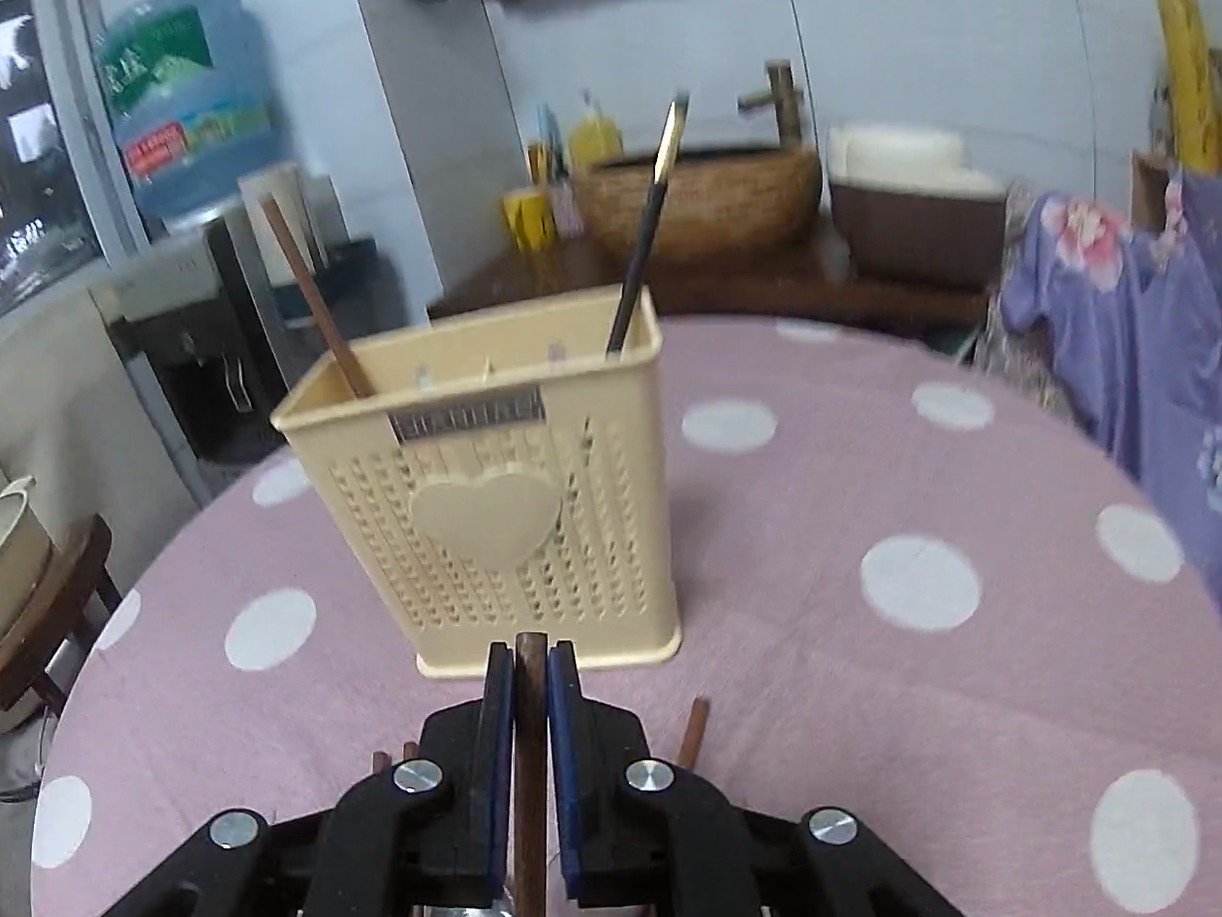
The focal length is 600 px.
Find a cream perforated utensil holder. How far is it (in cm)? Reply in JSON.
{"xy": [494, 488], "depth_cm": 21.3}
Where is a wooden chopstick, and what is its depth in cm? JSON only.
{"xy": [338, 347], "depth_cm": 24.9}
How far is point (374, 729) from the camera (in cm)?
27.4
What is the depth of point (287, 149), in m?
0.82
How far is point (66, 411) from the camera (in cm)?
77.7
